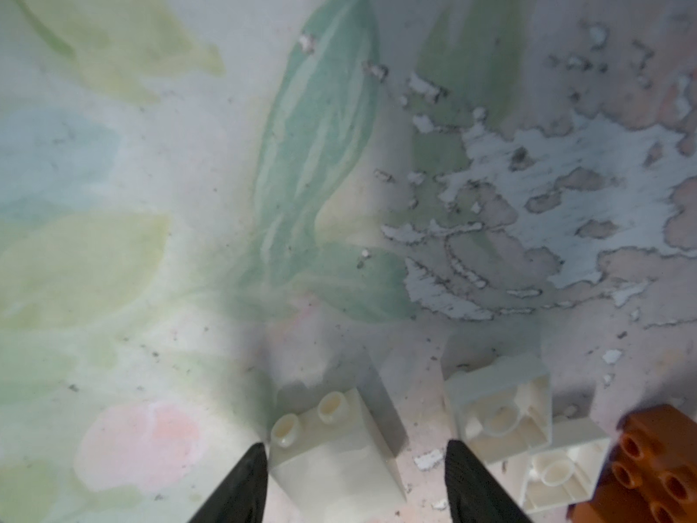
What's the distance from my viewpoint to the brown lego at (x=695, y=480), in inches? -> 4.0
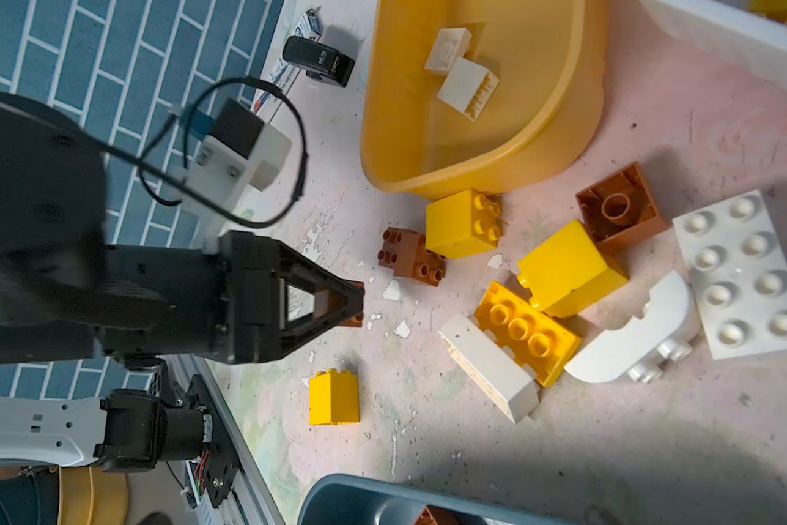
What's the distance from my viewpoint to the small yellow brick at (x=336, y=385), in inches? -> 13.9
